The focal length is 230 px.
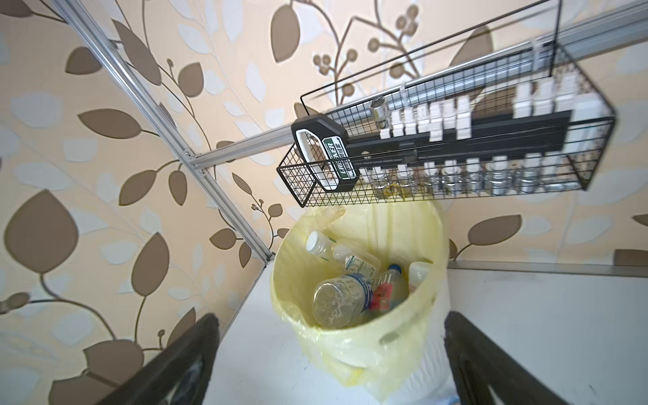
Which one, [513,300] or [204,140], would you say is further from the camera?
[204,140]

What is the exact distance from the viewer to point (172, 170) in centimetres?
66.3

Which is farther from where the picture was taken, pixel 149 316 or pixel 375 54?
pixel 149 316

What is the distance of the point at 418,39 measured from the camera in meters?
0.340

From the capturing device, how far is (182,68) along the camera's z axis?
524 mm

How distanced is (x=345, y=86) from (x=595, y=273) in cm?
57.6

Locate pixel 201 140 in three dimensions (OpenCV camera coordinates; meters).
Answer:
(-0.364, -0.153, 0.643)

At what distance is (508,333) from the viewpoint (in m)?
0.420

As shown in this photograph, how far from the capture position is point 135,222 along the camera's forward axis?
582 mm

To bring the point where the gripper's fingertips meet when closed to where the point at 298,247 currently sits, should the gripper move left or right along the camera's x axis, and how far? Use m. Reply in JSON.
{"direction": "left", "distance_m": 0.058}

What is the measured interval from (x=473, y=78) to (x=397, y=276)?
35.0 centimetres

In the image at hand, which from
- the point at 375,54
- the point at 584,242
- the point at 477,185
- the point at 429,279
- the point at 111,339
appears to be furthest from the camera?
the point at 111,339

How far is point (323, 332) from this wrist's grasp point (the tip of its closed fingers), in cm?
16.8

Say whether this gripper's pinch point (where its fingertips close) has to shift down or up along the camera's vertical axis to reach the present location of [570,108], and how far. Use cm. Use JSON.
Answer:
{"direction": "up", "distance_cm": 12.2}

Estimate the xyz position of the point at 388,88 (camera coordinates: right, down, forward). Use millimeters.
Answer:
(100, -173, 384)

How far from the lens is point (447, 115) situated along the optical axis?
237 millimetres

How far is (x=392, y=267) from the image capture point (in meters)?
0.498

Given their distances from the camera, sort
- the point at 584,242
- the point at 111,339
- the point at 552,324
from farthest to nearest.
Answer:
the point at 111,339, the point at 584,242, the point at 552,324

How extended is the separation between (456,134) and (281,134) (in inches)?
14.59

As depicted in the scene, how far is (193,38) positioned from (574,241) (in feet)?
2.812

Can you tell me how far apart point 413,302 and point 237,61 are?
1.670ft

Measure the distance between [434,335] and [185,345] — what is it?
12.18 inches

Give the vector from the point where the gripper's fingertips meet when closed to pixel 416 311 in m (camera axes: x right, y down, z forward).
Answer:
(0.090, 0.059, 0.142)

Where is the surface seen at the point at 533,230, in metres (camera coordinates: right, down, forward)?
(0.414, 0.061, 0.461)

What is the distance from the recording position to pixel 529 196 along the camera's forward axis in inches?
16.79

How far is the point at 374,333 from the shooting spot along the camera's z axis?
0.760 ft

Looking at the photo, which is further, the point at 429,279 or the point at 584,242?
the point at 584,242
